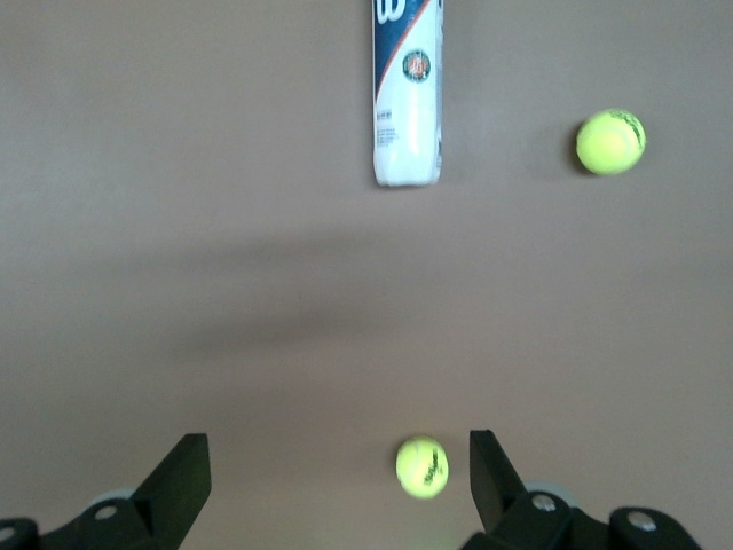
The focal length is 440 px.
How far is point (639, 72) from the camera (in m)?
0.50
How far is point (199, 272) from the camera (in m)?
0.56
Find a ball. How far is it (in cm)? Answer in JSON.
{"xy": [612, 138], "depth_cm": 46.4}
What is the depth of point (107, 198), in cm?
54.3
